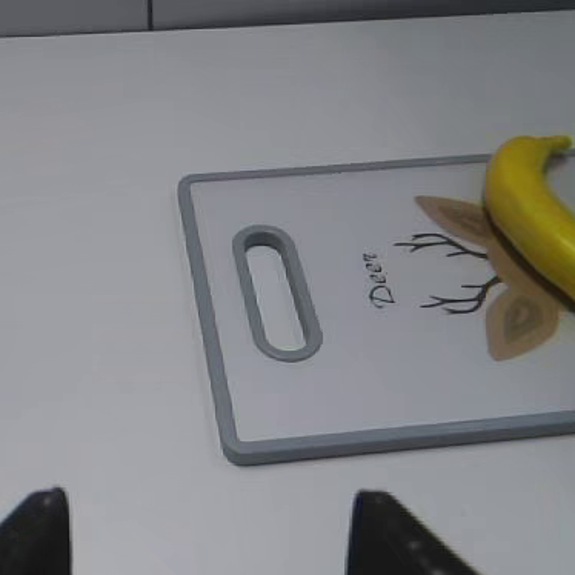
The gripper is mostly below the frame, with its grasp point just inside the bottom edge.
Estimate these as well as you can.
Query: How far is the fingertip position from the board @ (206, 308)? Reply in plain English.
Result: It's 327 mm.
